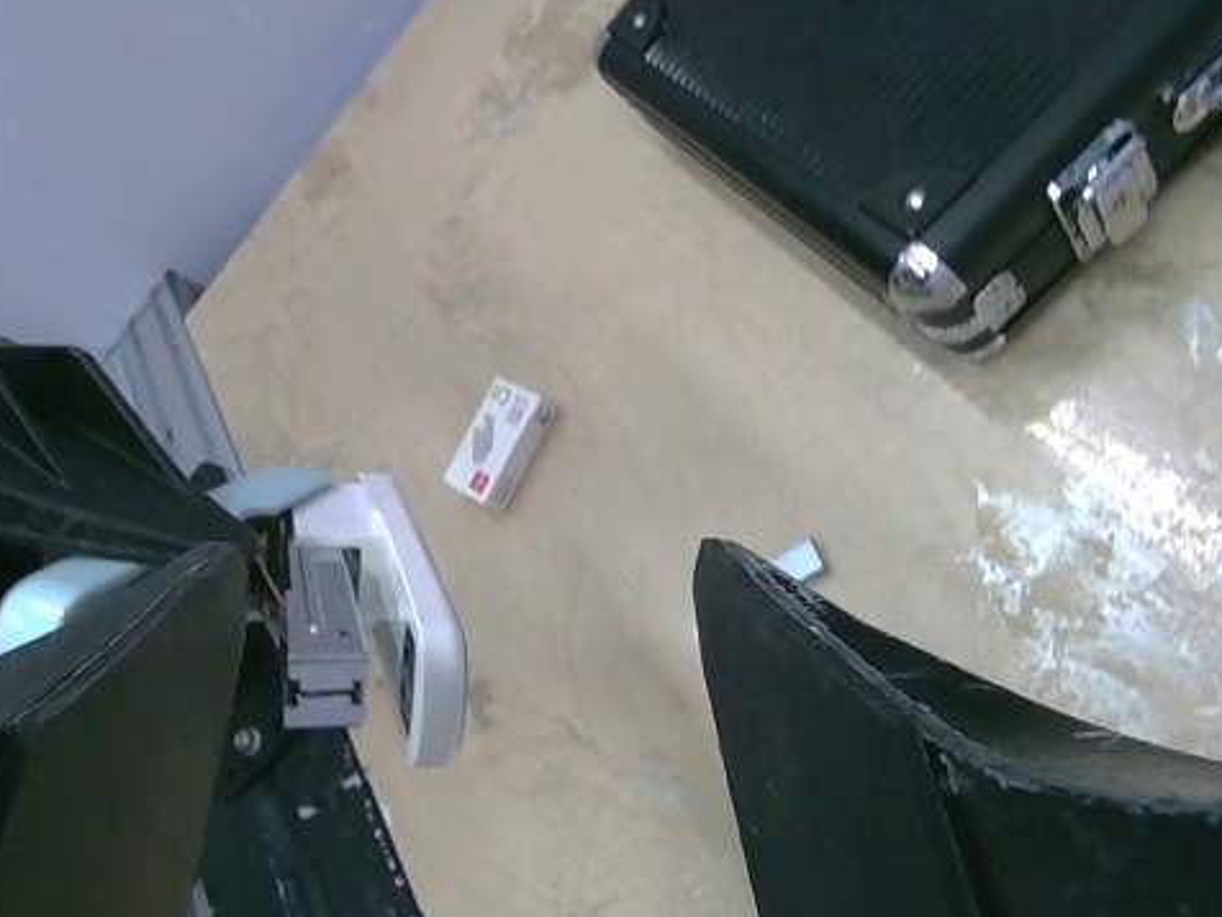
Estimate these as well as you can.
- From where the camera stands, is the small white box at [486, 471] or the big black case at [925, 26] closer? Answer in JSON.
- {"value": "big black case"}
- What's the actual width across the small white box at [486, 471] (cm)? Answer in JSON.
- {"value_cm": 3.2}
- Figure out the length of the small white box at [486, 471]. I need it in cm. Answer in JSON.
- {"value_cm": 5.3}
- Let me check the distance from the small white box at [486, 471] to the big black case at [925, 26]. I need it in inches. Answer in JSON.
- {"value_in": 9.3}
